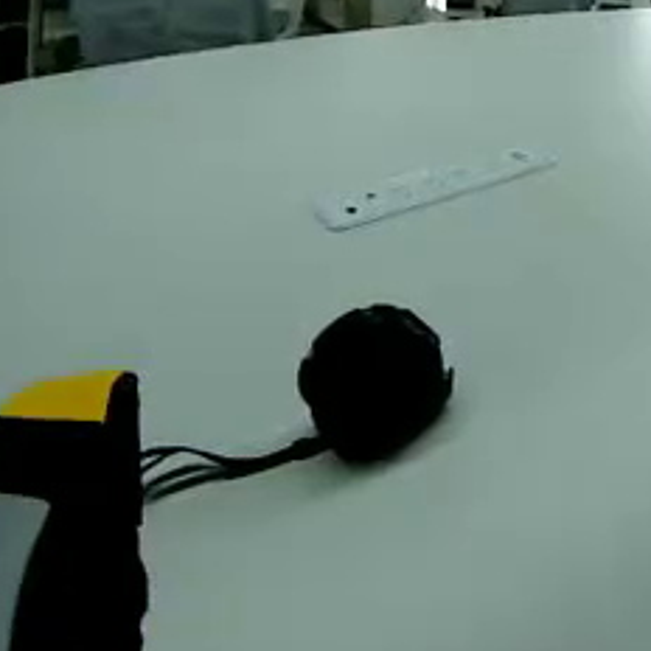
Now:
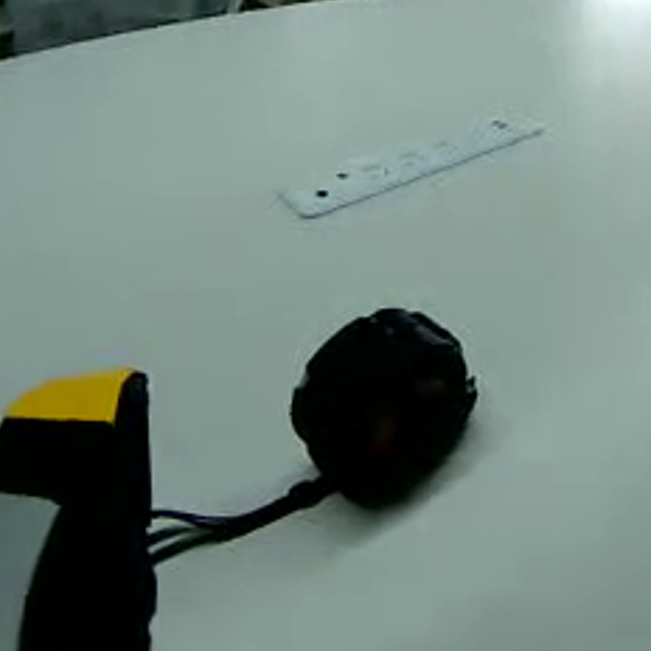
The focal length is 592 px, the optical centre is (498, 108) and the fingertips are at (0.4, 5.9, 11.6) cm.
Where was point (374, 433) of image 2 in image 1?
[363, 404]
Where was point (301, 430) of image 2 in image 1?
[305, 395]
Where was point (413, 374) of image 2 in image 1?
[399, 358]
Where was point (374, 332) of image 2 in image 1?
[366, 321]
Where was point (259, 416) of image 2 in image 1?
[274, 387]
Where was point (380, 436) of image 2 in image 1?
[368, 406]
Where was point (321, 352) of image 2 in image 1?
[323, 333]
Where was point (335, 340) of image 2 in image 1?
[334, 325]
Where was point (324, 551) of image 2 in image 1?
[318, 495]
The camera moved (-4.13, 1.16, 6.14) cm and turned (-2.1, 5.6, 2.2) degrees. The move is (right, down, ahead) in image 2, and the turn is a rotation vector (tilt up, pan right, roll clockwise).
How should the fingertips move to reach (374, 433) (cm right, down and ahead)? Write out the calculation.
Same point in image 1: (363, 404)
Lens distortion: significant, but it mostly cancels in the depth
Without the rotation = (363, 404) rotated by (2.1, -5.6, -2.2) degrees = (315, 391)
Parallax in x = 315 - 374 = -59 px
Pixels from centre = 315 - 498 = -183 px
Depth = (focal length * move right - pixels from centre * move ahead) / parallax = (592 * (-4.13) - (-183) * 6.14) / (-59) = (-2444.96 - (-1123.62)) / (-59) = -1321.34 / (-59) = 22.4 cm
Right of the camera ≈ -5.3 cm
Down from the camera ≈ 14.0 cm
From the fingertips = (right, down, depth) - fingertips = (-5.3, 14.0, 22.4) - (0.4, 5.9, 11.6) = (-5.7, 8.1, 10.8) cm
Between the fingers? no
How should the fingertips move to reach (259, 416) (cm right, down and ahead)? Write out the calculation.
Same point in image 1: (274, 387)
Lens distortion: too large to triangulate
Depth by eye ≈ 27.0 cm
Right of the camera ≈ -12.9 cm
Down from the camera ≈ 16.7 cm
From the fingertips = (right, down, depth) - fingertips = (-12.9, 16.7, 27.0) - (0.4, 5.9, 11.6) = (-13.3, 10.8, 15.4) cm
Between the fingers? no
